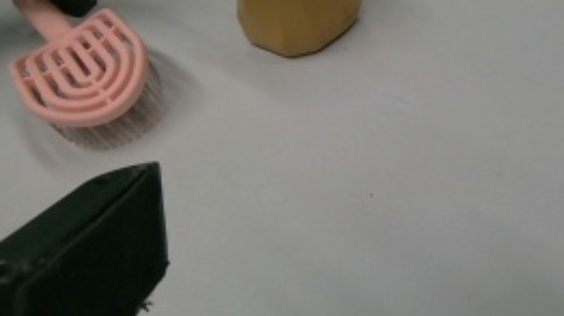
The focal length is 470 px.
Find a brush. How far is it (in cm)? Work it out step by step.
Pixel: (85, 72)
Edges: (25, 56), (162, 99)
Apparent size = sqrt((162 - 25)^2 + (99 - 56)^2) = 144 px
Real size: about 8.7 cm
Distance from the camera = focal length * real size / apparent size = 470 * 8.7 / 144 = 28.4 cm
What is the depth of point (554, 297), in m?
0.173
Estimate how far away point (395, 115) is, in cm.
25.9
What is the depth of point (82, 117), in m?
0.255
